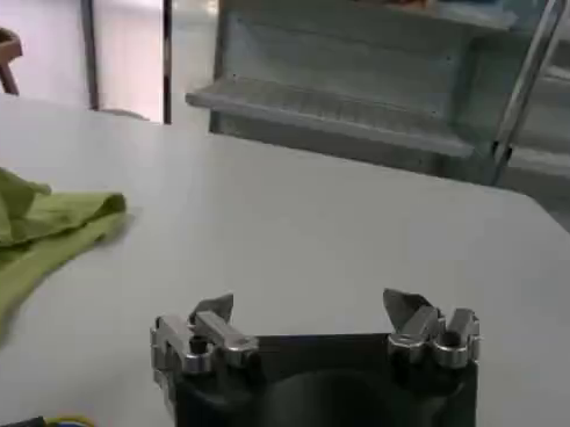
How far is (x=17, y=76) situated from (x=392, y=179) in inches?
83.47

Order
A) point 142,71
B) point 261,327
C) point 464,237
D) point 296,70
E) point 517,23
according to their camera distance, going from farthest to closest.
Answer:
point 142,71 > point 296,70 > point 517,23 > point 464,237 > point 261,327

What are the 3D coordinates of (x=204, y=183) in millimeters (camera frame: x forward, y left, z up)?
(501, 102, 38)

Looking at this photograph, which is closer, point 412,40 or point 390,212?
point 390,212

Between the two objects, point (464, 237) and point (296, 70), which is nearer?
point (464, 237)

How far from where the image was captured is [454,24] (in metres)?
1.318

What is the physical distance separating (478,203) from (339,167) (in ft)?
0.731

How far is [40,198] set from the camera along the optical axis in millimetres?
406

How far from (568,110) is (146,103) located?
5.796 feet

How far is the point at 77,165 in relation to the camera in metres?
0.497

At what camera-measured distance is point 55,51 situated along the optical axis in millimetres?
1879

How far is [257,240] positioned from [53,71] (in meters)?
2.013

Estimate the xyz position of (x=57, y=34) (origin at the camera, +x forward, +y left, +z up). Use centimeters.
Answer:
(183.9, 105.7, 83.3)

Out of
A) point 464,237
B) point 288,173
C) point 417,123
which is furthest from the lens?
point 417,123

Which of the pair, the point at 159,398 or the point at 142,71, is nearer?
the point at 159,398

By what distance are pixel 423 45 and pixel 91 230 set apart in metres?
1.352

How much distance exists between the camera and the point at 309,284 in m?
0.341

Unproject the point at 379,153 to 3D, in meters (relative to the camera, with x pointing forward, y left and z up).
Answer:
(1.507, -0.372, 0.235)

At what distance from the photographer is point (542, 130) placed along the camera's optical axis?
136.1 centimetres

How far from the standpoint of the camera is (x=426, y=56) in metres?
1.369

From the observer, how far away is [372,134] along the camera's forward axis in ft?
3.840

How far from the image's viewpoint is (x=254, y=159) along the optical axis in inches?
23.88

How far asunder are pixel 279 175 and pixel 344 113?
79.6 cm
